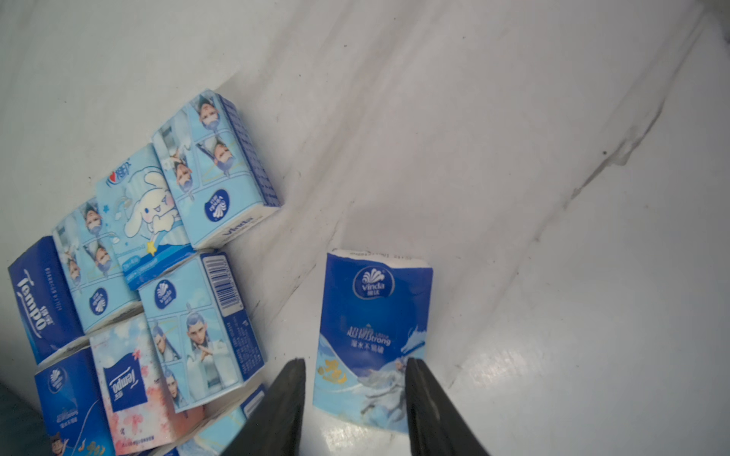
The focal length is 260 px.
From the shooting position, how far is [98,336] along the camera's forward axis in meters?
0.166

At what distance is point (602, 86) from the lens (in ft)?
0.405

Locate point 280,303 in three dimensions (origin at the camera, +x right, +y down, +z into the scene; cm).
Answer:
(-4.7, 4.5, 16.3)

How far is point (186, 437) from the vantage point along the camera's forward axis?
0.495 ft

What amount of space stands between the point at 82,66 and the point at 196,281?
0.217m

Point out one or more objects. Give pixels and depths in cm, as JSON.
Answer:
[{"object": "blue packet", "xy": [371, 335], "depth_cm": 10.7}]

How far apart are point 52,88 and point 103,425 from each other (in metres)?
0.261

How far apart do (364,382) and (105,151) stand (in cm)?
25.4

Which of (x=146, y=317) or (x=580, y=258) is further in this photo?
(x=146, y=317)

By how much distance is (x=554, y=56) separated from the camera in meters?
0.129

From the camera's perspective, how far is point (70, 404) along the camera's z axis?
169 millimetres

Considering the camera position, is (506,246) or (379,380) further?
(506,246)

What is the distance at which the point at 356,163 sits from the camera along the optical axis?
15.3cm

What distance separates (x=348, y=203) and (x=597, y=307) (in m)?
0.133

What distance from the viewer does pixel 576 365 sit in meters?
0.124

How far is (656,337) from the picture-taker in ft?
0.381

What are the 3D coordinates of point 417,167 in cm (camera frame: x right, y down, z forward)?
(3.6, -3.2, 14.4)

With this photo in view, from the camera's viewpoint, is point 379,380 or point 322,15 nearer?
point 379,380
